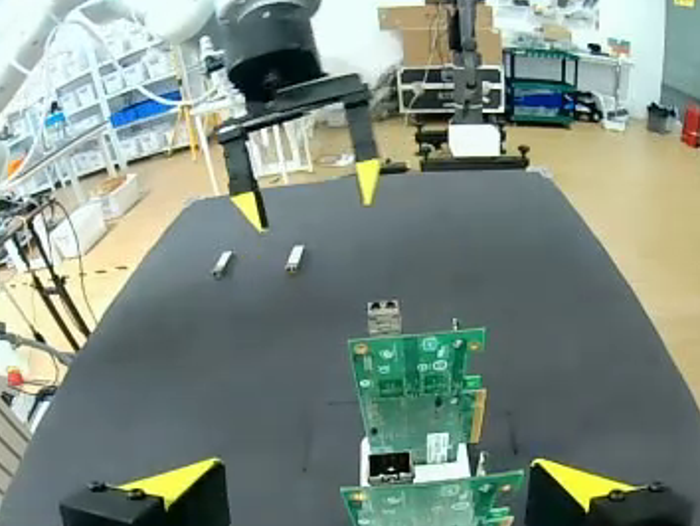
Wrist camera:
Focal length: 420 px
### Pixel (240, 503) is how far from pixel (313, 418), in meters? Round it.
Estimated: 0.10 meters.

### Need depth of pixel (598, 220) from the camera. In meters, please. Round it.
1.96 meters, roughly.

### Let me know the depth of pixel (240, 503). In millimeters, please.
About 270 millimeters.

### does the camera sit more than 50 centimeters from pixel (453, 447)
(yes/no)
no

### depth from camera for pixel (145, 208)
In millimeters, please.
Looks like 3083 millimeters.

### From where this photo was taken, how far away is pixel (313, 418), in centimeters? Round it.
I'd say 33 centimeters.

